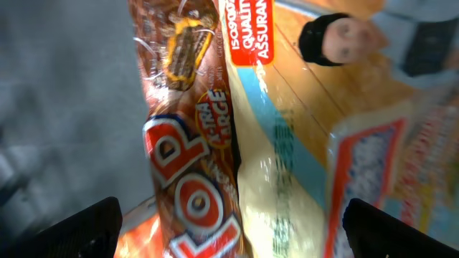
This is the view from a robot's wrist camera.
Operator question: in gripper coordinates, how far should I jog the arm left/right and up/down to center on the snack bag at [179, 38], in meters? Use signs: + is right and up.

(-0.021, 0.064)

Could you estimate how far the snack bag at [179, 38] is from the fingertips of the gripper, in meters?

0.074

